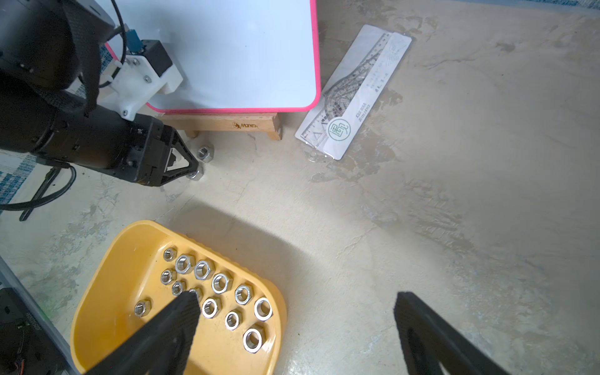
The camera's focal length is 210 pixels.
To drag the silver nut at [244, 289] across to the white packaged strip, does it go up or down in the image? Up.
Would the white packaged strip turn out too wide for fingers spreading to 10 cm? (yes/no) No.
